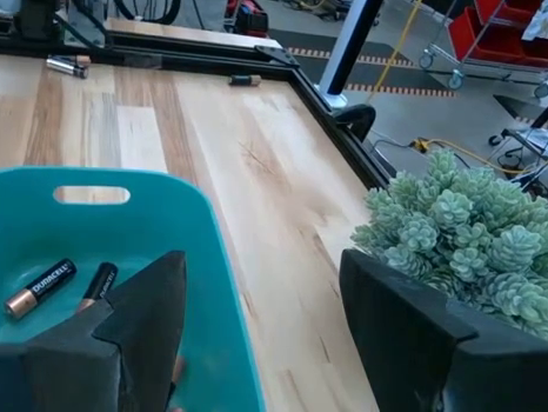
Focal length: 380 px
1. From the camera's view, if the gripper moved a little rightward, would the space between it and the plant get larger or smaller?
smaller
2. If the small black cylindrical battery at pixel (106, 274) slides right in the image, does the sideways gap between it and the plant get smaller?
yes
3. Suppose the photo is turned upside down. Does the plant end up nearer the bottom than the copper-topped Duracell battery at pixel (25, 300)?
yes
